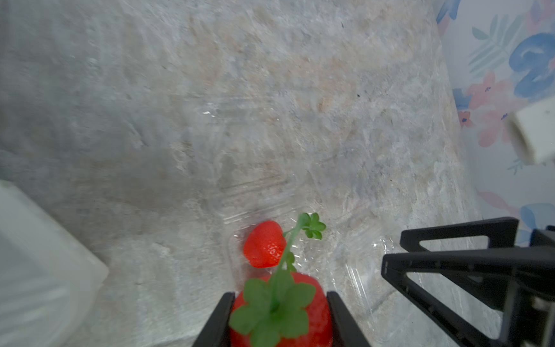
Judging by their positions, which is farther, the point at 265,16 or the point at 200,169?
the point at 265,16

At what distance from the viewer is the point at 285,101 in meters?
0.26

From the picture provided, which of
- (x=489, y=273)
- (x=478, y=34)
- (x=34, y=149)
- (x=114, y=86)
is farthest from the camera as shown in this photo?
(x=478, y=34)

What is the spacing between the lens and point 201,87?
0.22 meters

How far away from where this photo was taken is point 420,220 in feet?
1.11

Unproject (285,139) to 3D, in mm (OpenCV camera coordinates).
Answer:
(9, -37, 250)

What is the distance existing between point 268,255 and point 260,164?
0.09 m

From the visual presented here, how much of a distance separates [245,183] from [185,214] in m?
0.06

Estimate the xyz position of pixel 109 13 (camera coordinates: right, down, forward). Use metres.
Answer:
(-0.147, -0.131, 0.193)

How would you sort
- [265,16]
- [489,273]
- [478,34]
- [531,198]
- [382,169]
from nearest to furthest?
[489,273], [265,16], [382,169], [531,198], [478,34]

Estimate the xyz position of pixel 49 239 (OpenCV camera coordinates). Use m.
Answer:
(-0.159, 0.043, 0.149)

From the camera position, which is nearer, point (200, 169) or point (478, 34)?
point (200, 169)

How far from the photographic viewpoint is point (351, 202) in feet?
0.92

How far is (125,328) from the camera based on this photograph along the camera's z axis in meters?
0.16

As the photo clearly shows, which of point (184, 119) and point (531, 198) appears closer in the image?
point (184, 119)

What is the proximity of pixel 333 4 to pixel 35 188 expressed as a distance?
40.0 cm

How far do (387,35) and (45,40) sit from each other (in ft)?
1.49

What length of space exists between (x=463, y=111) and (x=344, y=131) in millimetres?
395

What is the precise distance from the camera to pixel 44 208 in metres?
0.15

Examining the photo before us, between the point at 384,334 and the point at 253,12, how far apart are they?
1.332 feet

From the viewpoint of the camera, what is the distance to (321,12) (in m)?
0.32

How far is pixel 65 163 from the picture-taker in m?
0.16

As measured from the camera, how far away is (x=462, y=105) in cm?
49.2
